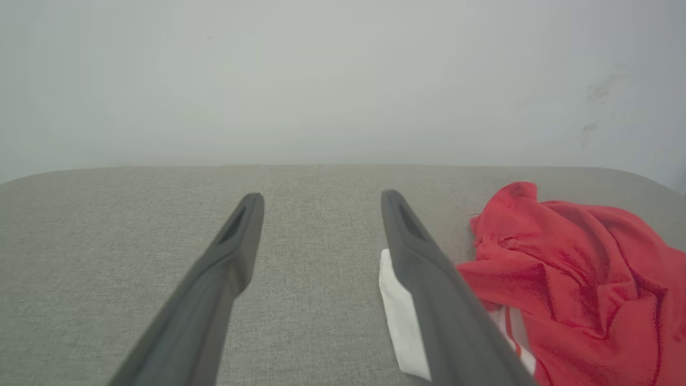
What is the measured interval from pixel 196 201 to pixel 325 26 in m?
0.37

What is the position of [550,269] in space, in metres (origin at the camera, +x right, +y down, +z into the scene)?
(0.137, 0.051, 0.197)

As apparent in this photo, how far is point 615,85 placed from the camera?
0.66 metres

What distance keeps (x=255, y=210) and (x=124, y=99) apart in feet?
1.98

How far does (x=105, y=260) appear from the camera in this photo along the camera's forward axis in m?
0.26

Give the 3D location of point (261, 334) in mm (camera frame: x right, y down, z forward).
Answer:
(-60, 103, 219)

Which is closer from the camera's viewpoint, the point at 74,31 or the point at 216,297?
the point at 216,297

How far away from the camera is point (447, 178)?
44.9cm

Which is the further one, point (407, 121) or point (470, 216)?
point (407, 121)

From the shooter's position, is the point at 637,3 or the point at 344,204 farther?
the point at 637,3

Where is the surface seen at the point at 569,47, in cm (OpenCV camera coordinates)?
(47.5, -30.5, 59.5)

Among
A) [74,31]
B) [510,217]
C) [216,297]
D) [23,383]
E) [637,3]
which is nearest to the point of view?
[216,297]

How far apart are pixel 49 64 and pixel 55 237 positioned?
0.40 meters

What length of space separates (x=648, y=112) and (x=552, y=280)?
2.811 ft

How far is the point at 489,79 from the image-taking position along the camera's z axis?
60.9 cm

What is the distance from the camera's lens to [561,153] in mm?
738

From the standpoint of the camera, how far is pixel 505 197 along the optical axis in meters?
0.28

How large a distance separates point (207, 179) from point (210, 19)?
0.29 metres

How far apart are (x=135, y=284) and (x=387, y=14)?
1.783 feet

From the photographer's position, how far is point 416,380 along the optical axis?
0.20 m

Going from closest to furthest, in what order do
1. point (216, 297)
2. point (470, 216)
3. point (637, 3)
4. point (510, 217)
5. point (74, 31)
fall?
point (216, 297) → point (510, 217) → point (470, 216) → point (74, 31) → point (637, 3)

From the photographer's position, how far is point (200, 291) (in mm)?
67

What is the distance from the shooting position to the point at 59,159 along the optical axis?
22.39 inches
